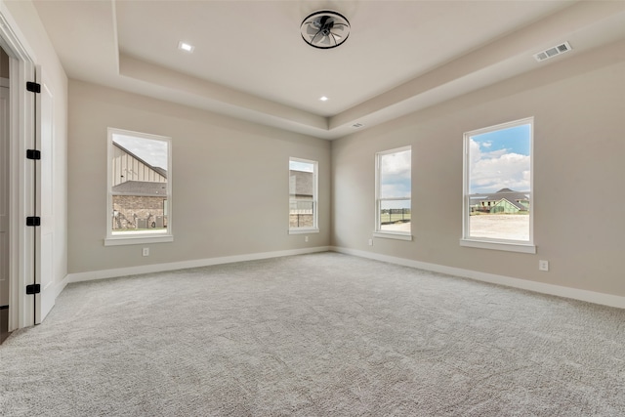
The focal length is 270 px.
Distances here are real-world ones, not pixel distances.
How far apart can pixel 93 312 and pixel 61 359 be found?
3.23 ft

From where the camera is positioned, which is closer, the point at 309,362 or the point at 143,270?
the point at 309,362

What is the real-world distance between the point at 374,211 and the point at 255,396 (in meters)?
4.61

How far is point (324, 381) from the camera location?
1625 millimetres

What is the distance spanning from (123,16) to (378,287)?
4.29 m

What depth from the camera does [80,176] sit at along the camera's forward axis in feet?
12.4

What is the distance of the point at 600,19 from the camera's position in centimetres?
256

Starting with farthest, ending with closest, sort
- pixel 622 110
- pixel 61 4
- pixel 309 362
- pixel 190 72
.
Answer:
pixel 190 72
pixel 622 110
pixel 61 4
pixel 309 362

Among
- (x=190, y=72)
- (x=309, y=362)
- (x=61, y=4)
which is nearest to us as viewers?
(x=309, y=362)

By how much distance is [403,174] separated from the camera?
520 centimetres

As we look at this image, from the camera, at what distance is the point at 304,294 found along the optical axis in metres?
3.30

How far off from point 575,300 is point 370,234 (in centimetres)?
324

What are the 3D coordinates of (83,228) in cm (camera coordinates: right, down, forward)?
(-324, 28, 380)

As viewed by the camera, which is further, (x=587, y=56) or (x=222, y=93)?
(x=222, y=93)

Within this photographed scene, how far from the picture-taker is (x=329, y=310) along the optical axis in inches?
110

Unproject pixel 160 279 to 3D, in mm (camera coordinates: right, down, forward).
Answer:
(-2196, 1031, 3891)

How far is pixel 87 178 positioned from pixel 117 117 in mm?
1007

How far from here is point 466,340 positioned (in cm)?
214

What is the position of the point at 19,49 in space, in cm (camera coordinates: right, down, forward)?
(-238, -129, 218)

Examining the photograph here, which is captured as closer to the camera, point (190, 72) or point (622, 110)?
point (622, 110)

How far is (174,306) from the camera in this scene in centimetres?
288

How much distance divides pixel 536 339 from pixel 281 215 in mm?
4569

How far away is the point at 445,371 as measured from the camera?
1723 mm
